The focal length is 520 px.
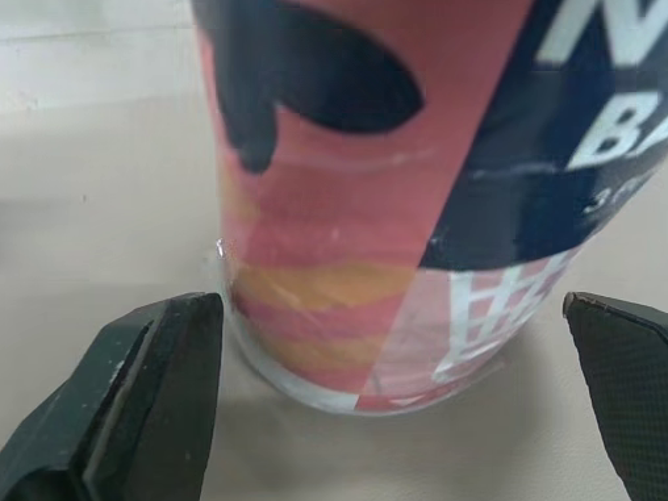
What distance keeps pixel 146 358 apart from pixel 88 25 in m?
0.151

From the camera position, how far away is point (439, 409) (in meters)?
0.102

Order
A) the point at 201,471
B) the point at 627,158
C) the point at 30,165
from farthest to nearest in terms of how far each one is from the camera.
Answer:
1. the point at 30,165
2. the point at 201,471
3. the point at 627,158

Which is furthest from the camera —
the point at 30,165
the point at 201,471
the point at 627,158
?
the point at 30,165

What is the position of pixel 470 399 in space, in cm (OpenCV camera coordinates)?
(2.8, 3.0, 10.3)

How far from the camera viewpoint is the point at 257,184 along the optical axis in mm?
67

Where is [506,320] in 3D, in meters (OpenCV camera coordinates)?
(0.027, 0.011, 0.080)

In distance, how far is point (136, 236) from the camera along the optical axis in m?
0.122

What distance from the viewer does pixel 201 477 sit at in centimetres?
7.7

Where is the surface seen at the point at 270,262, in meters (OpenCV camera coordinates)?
(-0.009, 0.002, 0.076)

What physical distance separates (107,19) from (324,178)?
15.7 cm

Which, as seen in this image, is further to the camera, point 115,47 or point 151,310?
point 115,47

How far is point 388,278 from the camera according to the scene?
64mm

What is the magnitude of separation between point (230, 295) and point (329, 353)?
0.031 meters

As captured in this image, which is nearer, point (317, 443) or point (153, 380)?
point (153, 380)

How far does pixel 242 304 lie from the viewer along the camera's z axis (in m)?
0.094

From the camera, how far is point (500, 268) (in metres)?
0.064

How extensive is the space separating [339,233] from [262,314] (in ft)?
0.101

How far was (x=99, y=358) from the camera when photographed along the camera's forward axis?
0.219 ft

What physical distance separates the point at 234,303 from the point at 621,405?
72 millimetres

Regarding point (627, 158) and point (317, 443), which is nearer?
point (627, 158)

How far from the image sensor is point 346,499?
90mm

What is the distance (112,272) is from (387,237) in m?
0.079
